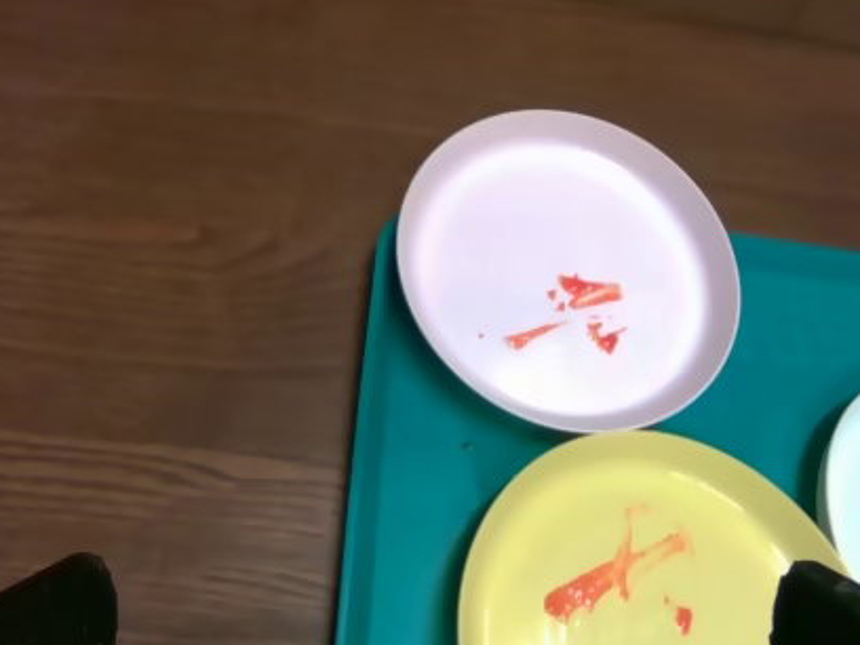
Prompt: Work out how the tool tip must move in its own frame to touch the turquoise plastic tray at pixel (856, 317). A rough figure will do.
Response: 25 centimetres right; 9 centimetres down; 31 centimetres forward

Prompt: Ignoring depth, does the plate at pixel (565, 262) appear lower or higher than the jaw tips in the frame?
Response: higher

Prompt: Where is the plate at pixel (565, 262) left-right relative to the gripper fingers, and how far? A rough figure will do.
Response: 7 centimetres right

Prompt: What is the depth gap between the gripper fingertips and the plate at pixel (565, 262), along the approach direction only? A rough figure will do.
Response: 29 centimetres

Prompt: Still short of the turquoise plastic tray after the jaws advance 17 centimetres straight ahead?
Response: yes

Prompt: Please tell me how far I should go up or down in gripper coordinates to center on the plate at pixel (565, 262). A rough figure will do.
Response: 5 centimetres down

